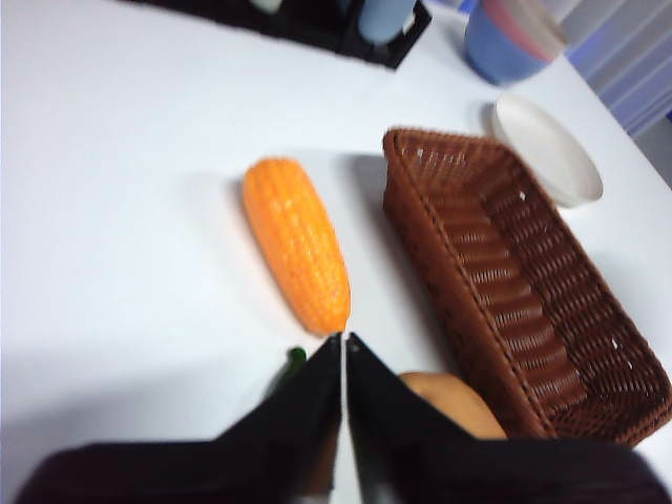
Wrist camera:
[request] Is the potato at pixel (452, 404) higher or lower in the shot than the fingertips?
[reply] lower
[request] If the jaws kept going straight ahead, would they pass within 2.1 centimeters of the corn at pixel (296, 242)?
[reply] no
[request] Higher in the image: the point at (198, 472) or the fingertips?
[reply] the fingertips
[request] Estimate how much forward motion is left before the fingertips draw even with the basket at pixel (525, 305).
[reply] 11.4 inches
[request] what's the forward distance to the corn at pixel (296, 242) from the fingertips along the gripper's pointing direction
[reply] 7.2 inches
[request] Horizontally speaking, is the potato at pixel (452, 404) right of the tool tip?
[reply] yes
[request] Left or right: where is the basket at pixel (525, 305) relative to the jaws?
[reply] right
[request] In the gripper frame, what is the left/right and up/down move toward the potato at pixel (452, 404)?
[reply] 2.5 inches right, 4.2 inches down
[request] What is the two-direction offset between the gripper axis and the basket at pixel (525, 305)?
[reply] 6.7 inches right, 5.2 inches down
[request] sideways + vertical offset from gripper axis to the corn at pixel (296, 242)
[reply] 1.2 inches left, 1.3 inches down
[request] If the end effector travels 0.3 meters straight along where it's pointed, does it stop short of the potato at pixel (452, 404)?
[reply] no
